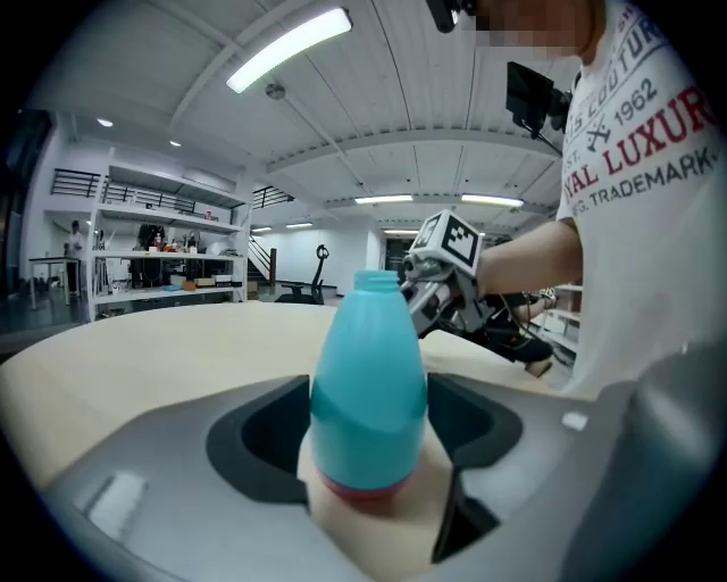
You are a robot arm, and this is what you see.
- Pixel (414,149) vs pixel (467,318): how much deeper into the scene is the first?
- 6.3 feet
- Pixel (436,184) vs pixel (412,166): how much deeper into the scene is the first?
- 1.6 feet
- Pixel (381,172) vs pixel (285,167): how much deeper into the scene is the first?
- 1.4 feet
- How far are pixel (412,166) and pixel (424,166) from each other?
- 0.7 feet
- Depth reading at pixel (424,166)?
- 8.3 feet
